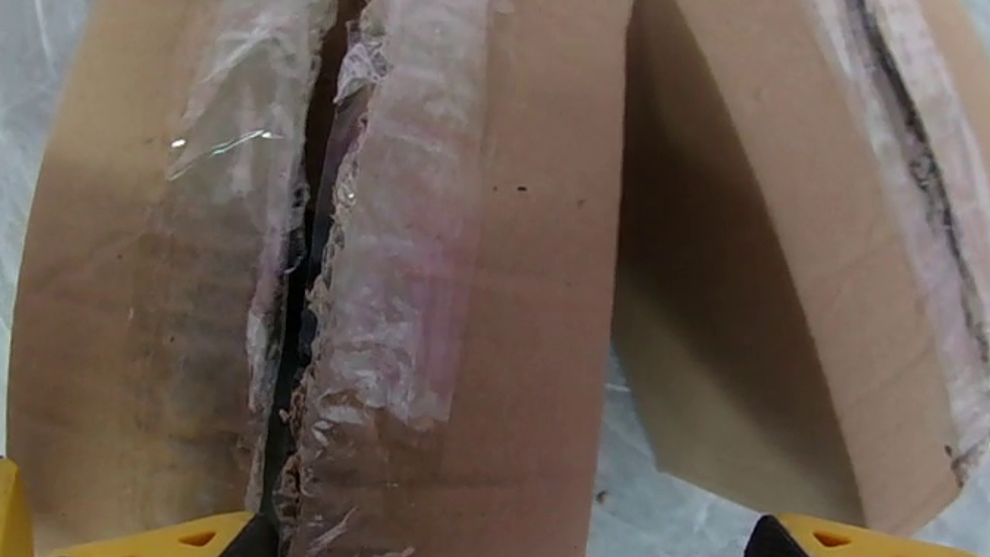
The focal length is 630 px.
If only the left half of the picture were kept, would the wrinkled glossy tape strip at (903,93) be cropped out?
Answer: yes
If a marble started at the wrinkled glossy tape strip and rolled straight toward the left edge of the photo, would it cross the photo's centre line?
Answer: yes
